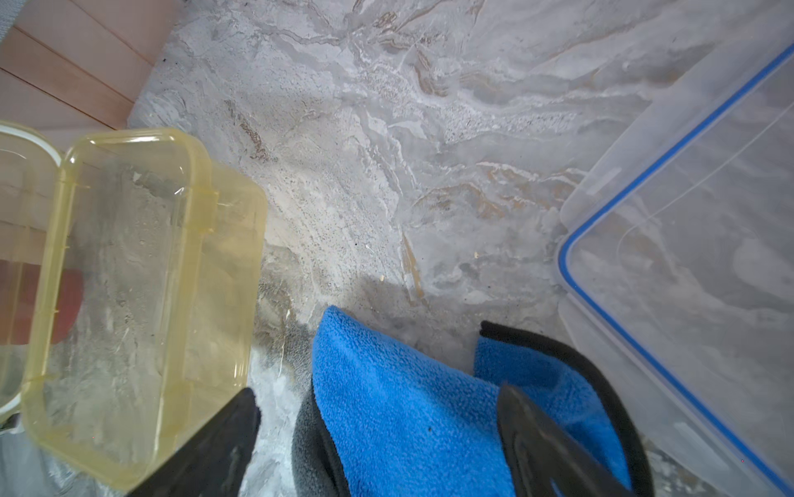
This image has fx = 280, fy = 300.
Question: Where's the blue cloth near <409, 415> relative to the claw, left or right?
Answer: The blue cloth near <409, 415>? right.

